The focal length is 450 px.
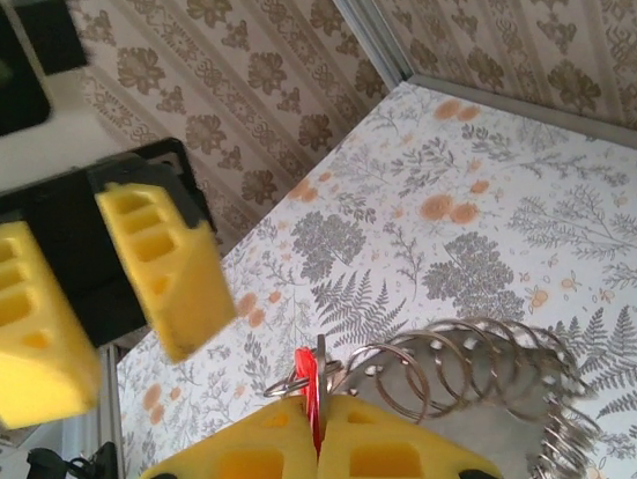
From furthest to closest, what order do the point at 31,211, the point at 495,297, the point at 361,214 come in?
the point at 361,214 → the point at 495,297 → the point at 31,211

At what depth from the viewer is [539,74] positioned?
0.54 m

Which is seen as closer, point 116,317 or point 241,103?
point 116,317

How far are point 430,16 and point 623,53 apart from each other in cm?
28.1

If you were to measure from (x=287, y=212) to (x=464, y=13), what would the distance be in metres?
0.38

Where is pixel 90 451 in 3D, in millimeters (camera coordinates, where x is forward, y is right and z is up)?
(679, -352, -328)

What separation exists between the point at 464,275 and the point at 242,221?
475mm

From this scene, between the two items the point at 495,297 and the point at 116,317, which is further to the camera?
the point at 495,297

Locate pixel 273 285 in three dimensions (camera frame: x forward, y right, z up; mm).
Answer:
(655, -66, -66)

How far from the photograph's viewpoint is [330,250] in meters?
0.63

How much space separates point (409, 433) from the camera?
0.240 feet

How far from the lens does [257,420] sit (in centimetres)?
7.9

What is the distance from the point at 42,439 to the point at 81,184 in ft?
2.79

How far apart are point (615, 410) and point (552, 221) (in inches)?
7.42

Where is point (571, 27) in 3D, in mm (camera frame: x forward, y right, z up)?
(449, 250, 209)

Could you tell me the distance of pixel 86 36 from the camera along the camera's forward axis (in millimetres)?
617

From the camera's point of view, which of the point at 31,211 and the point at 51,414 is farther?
the point at 31,211

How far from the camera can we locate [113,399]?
73.2cm

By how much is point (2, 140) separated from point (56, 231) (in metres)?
0.03

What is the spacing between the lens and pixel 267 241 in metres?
0.73

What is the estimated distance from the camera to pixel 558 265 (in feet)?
1.38

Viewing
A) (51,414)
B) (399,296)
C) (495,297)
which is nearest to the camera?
(51,414)

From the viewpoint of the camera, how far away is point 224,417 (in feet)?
1.83
